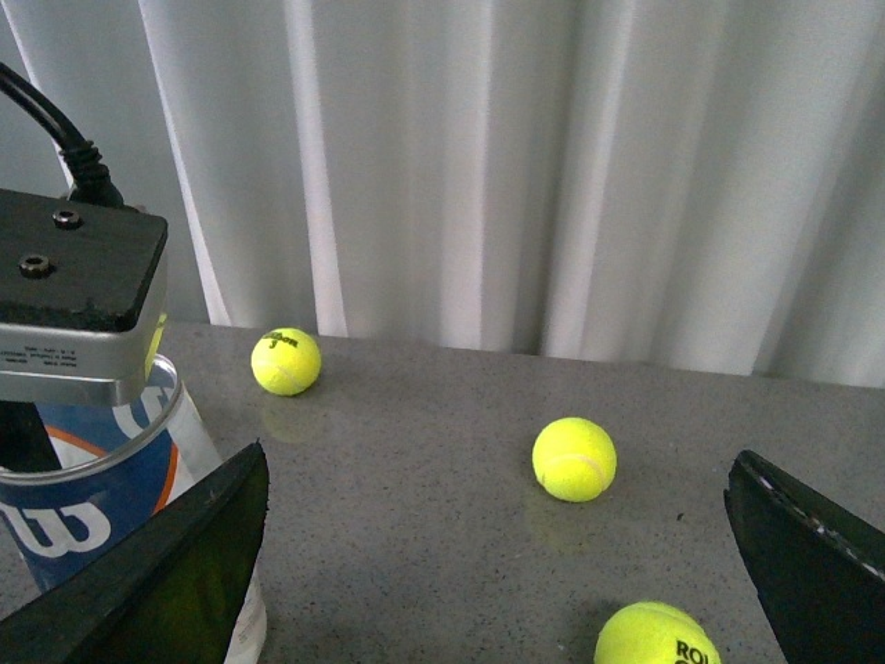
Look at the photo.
According to the wrist camera, the yellow Wilson ball near x=650, y=632 sits relative to the claw's center line at 22 cm down.
The Euclidean distance from the gripper fingertips to the can is 16 cm.
The estimated depth of the yellow Wilson ball near x=650, y=632 from the camera is 30 cm.
Relative to my fingers, the yellow Wilson ball near x=650, y=632 is on my right.
